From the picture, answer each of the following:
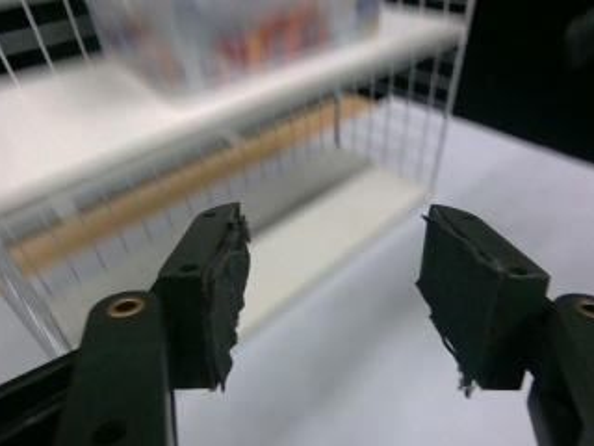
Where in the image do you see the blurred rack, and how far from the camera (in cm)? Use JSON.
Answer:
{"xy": [90, 140], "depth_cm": 23.3}

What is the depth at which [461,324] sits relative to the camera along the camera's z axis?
0.085m

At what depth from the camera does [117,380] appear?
0.180ft

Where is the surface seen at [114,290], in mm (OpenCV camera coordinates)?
(-160, 59, 352)

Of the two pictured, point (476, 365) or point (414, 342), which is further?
point (414, 342)

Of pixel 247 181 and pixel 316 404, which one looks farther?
pixel 247 181

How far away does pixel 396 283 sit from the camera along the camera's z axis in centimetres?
36.5

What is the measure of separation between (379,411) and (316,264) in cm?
13.7

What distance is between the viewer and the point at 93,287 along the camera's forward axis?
35.5cm

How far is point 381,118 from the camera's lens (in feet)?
1.921

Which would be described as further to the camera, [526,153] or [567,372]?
[526,153]

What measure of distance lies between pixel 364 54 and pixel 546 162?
32.8 cm

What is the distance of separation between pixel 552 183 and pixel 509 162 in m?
0.055

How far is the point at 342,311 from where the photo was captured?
13.52 inches

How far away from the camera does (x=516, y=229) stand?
0.409m

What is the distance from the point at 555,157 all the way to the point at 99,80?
521mm

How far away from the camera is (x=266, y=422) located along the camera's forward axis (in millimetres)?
277

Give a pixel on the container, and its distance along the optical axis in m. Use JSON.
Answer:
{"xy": [229, 36], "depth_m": 0.248}

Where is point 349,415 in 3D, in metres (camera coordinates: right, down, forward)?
(0.037, 0.134, 0.280)
